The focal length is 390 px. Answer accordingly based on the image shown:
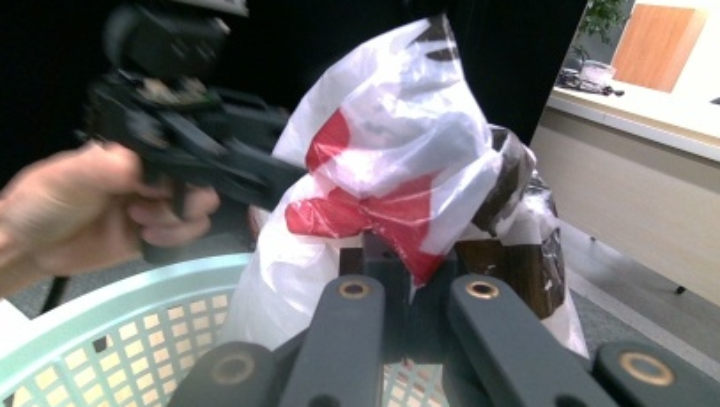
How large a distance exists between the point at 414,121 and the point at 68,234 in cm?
20.4

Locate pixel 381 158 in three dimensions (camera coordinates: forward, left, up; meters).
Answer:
(0.097, -0.005, 0.011)

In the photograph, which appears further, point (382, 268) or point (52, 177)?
point (52, 177)

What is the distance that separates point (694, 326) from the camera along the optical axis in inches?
57.93

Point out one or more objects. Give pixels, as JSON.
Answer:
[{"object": "red-and-white film", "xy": [384, 195]}]

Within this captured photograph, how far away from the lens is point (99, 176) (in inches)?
6.86

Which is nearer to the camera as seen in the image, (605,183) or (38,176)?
(38,176)

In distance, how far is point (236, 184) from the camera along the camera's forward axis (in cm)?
16.0

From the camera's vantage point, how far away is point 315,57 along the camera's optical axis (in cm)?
128.6

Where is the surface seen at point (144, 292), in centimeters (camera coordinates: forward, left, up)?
(20.3, 11.5, -4.8)

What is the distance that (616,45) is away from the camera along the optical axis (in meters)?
3.45

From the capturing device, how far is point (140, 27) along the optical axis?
0.18 metres

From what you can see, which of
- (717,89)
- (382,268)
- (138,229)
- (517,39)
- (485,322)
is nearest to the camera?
(485,322)

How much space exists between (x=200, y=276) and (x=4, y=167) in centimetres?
91.0

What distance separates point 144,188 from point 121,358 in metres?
0.09

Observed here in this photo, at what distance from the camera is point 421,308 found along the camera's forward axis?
85 mm

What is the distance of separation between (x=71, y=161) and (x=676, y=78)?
440.5 cm

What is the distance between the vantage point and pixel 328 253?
10.8 centimetres
